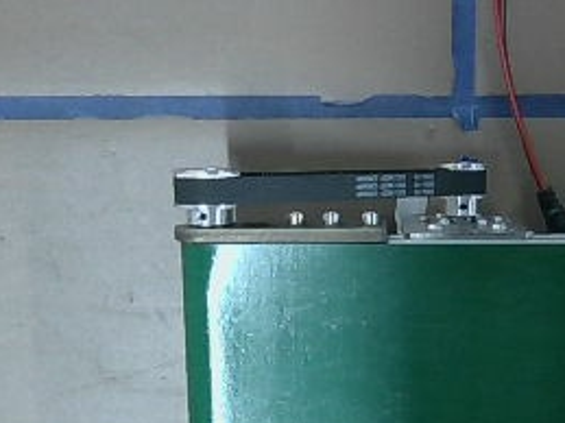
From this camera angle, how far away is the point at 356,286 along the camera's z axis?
1.261 feet

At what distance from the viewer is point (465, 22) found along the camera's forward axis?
17.31 inches

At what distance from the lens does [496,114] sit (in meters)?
0.44

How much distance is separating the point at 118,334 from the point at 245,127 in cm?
11.2

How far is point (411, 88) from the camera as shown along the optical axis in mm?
445

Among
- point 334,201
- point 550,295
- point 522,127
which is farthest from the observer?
point 522,127

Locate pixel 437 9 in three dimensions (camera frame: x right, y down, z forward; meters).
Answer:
(0.067, -0.086, 0.440)

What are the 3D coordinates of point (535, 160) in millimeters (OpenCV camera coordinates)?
(111, -23, 443)

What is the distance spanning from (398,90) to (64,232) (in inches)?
6.40

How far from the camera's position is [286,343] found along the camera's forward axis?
389 millimetres

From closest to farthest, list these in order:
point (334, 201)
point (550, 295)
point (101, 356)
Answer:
point (550, 295) → point (334, 201) → point (101, 356)

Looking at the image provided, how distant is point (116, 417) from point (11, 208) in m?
0.11

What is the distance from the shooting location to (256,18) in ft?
1.47

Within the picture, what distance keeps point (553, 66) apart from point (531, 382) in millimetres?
142

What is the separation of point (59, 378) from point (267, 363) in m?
0.13

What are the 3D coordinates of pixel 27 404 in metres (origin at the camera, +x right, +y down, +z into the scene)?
(-0.120, 0.091, 0.477)

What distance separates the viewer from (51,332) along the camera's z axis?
0.47 metres

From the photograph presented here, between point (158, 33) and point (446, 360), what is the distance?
0.622 ft

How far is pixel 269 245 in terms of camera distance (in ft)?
1.27

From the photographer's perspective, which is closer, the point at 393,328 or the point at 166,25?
the point at 393,328

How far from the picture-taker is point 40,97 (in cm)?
46.0

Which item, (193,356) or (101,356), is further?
(101,356)

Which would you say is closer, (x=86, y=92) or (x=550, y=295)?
(x=550, y=295)
